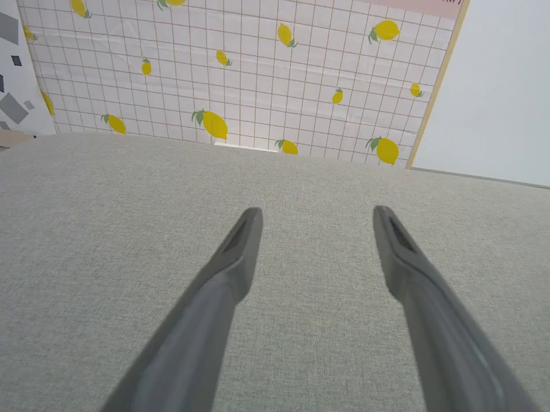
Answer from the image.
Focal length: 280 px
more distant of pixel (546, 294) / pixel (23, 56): Pixel (23, 56).
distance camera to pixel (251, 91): 90 cm.
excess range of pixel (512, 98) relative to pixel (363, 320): 71 cm.
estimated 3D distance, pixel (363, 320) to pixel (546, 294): 19 cm.
